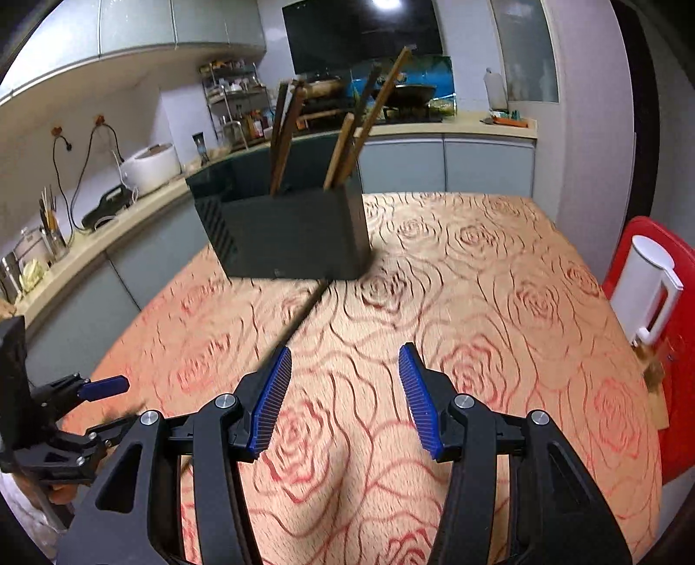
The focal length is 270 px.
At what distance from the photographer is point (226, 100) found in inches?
41.88

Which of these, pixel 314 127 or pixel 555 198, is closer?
pixel 555 198

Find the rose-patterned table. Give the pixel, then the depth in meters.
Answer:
[500, 270], 0.280 meters

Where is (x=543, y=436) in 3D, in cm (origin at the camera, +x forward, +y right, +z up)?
(5.3, 5.9, -4.5)

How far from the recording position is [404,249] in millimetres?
349

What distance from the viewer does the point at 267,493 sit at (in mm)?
136

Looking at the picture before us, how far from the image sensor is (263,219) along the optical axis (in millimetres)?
286

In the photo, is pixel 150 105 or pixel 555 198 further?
pixel 150 105

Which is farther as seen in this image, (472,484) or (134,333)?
(134,333)

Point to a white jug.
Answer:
[647,287]

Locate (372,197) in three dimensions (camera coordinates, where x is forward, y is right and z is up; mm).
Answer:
(525, 57, 179)

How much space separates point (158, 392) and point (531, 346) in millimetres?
368

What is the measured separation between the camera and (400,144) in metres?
0.939

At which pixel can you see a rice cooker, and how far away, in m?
(150, 167), 0.828 m

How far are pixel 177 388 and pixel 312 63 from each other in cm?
163.6

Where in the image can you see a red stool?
(670, 391)

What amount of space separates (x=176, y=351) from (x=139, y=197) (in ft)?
3.571

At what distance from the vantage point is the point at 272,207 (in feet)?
0.896

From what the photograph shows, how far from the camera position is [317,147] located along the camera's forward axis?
0.259m

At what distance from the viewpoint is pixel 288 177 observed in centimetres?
29.2

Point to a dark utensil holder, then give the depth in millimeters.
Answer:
[287,235], 294 millimeters

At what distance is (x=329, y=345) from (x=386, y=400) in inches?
3.04
